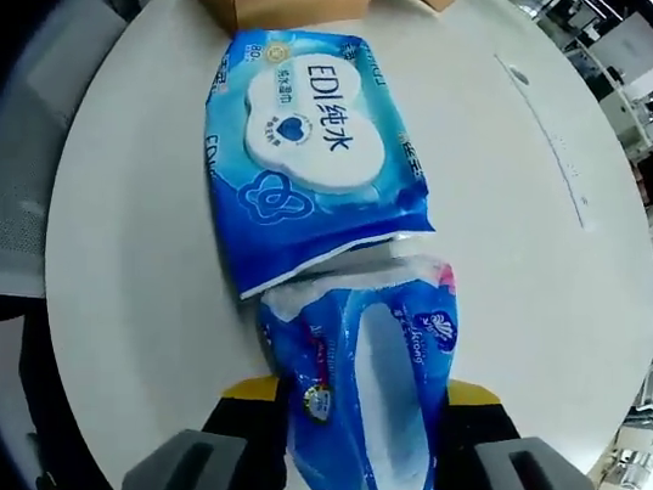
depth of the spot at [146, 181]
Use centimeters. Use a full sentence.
The range from the camera to the spot at [146, 181] is 14.8 cm.
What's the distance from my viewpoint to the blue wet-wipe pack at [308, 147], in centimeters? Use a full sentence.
The camera is separated from the blue wet-wipe pack at [308, 147] by 12.3 cm.
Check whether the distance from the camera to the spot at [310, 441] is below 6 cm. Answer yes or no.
no
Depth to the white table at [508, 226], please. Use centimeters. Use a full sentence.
The estimated depth of the white table at [508, 226] from the camera is 17.5 cm.
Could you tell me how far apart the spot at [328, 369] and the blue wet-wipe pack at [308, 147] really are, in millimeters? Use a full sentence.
The blue wet-wipe pack at [308, 147] lies at a distance from the spot at [328, 369] of about 102 mm.
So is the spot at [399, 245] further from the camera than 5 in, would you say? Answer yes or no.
yes
